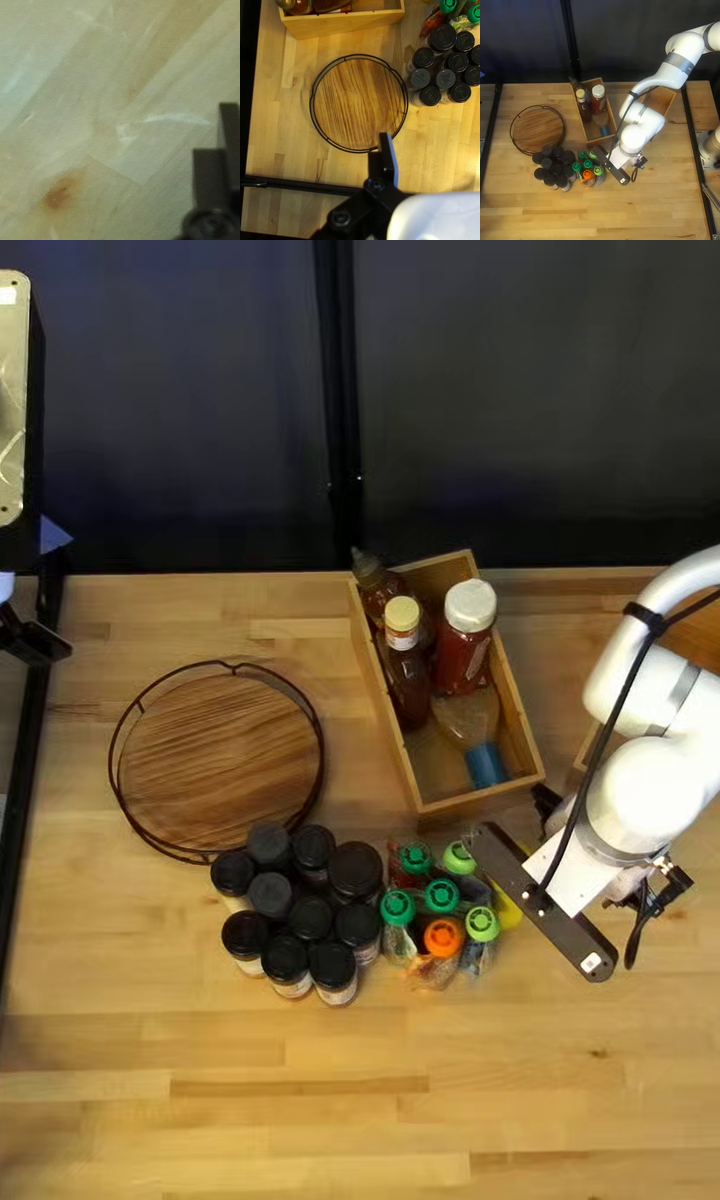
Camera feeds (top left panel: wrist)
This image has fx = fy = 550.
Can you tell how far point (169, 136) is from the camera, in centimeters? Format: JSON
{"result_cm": 20.4}
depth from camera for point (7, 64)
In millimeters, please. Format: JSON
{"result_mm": 188}
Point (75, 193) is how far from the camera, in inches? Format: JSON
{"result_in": 8.7}
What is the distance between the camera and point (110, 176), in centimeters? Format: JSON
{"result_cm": 21.5}
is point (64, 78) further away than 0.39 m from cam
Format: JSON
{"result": false}
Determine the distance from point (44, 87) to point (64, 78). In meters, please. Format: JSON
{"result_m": 0.008}
